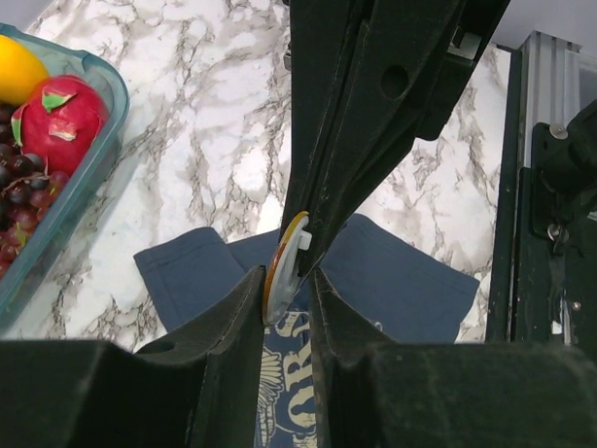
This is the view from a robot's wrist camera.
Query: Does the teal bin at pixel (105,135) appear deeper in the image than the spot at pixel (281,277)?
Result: Yes.
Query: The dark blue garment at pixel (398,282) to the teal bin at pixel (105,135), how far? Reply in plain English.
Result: Straight-line distance, the dark blue garment at pixel (398,282) to the teal bin at pixel (105,135): 0.362 meters.
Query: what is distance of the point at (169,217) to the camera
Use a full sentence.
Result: Seen from the camera, the point at (169,217) lies at a depth of 0.456 meters.
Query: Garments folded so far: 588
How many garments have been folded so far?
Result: So far, 588 garments have been folded.
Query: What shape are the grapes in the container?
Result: The grapes are small and round.
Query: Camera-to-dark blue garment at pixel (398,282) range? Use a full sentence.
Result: The dark blue garment at pixel (398,282) has a depth from the camera of 0.453 meters.
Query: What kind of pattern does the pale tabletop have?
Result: Marble-like veining
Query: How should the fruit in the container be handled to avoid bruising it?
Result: Gently, with a light grip
